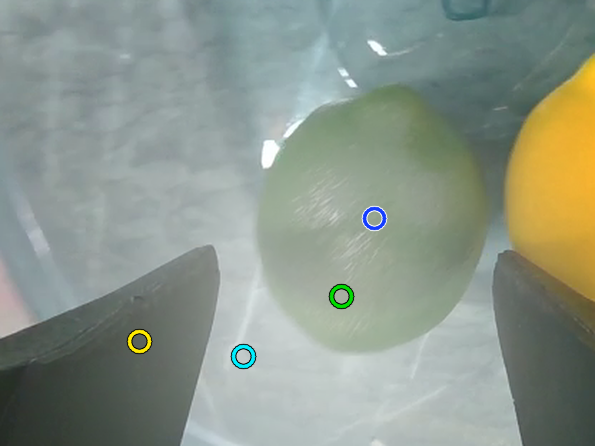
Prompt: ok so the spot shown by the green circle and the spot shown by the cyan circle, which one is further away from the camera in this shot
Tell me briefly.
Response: The spot shown by the cyan circle is the more distant one.

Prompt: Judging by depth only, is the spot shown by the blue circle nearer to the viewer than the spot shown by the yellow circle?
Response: No.

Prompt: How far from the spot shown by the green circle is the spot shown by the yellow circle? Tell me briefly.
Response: 59 mm

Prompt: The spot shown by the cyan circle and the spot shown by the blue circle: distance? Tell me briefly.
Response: About 152 mm.

